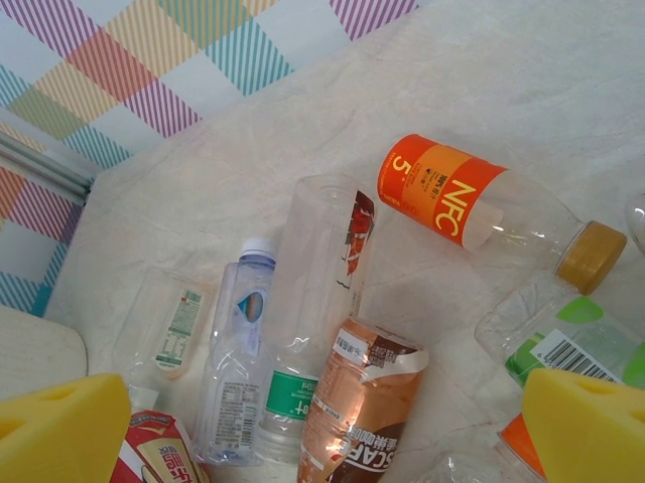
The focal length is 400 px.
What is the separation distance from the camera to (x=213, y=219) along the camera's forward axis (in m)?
0.473

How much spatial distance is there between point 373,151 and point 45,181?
0.666 m

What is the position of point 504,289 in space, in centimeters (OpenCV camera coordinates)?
(12.5, 3.1, 26.3)

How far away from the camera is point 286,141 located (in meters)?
0.462

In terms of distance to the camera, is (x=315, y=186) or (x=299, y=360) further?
(x=315, y=186)

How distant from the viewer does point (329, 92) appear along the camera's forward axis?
45.9cm

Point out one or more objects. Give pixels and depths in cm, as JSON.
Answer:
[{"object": "brown-labelled bottle", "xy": [358, 403], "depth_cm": 22.3}, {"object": "orange-labelled bottle", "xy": [443, 191], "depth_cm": 25.2}]

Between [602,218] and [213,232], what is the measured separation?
37.0 cm

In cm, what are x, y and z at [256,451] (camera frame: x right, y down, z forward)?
(-4.1, 14.1, 26.6)

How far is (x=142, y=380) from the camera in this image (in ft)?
1.204

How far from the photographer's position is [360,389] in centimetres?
22.4

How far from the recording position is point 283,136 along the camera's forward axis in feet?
1.536

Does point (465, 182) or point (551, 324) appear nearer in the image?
point (551, 324)

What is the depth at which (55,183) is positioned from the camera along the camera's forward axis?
2.445ft

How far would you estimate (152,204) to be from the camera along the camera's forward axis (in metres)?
0.569

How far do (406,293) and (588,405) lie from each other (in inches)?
9.03

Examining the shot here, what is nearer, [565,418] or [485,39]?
[565,418]

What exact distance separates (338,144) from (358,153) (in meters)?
0.032
